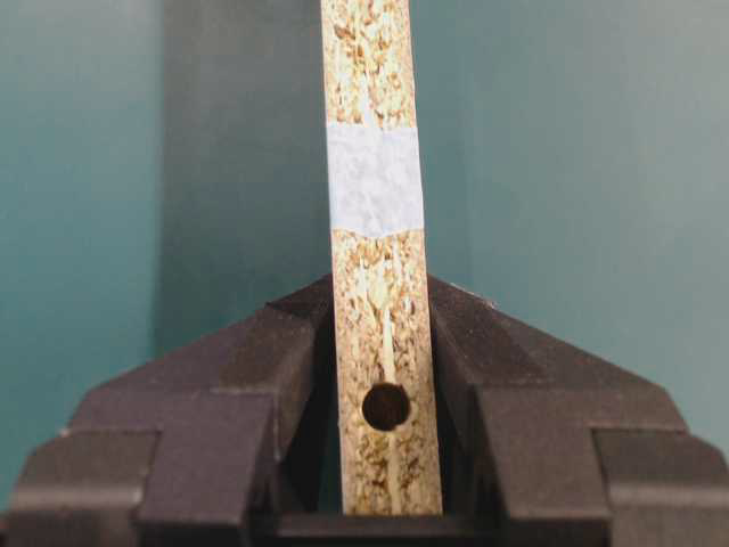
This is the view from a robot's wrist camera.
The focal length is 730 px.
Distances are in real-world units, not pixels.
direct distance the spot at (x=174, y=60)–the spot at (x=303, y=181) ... 0.043 m
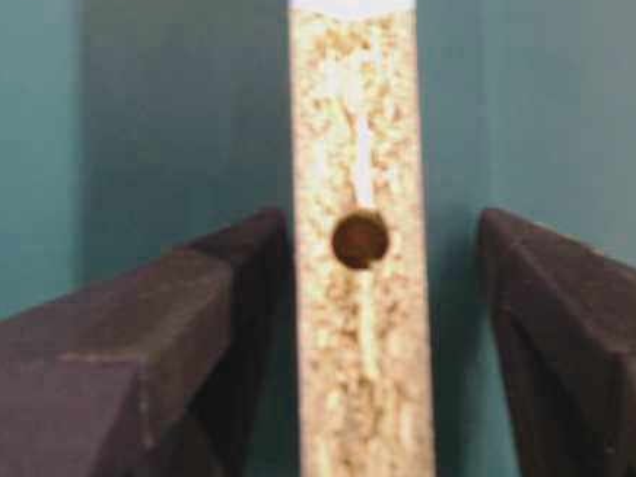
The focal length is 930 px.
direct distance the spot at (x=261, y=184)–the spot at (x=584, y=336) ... 0.079 m
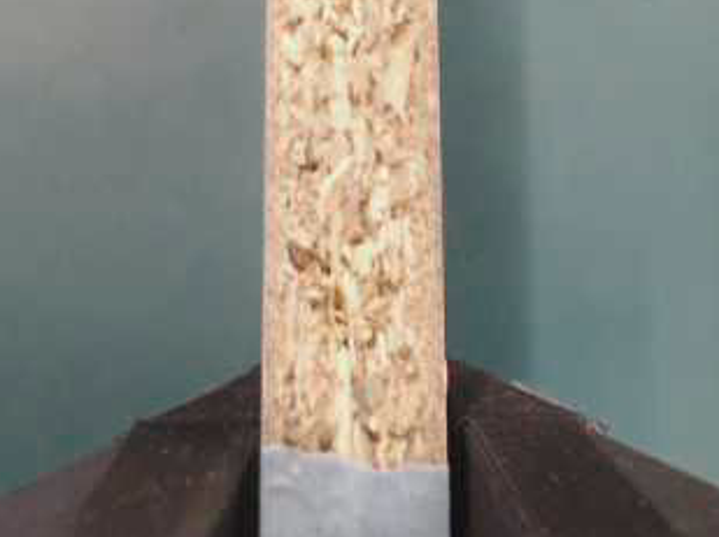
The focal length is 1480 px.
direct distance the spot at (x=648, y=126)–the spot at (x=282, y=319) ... 0.061 m
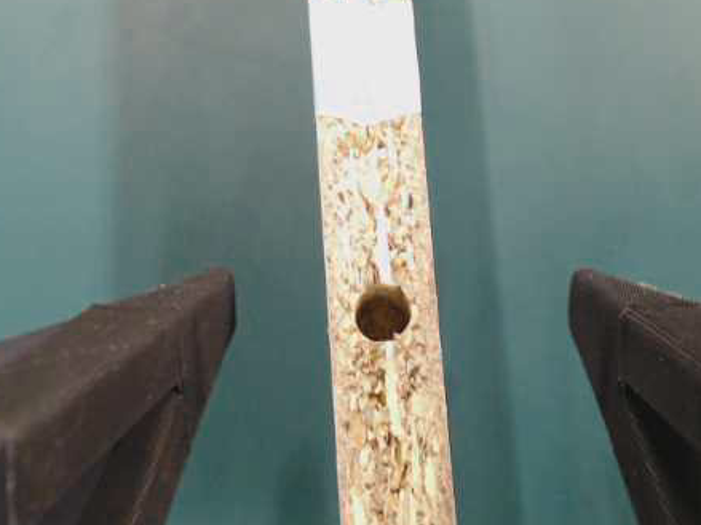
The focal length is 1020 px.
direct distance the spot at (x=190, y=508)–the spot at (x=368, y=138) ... 0.079 m
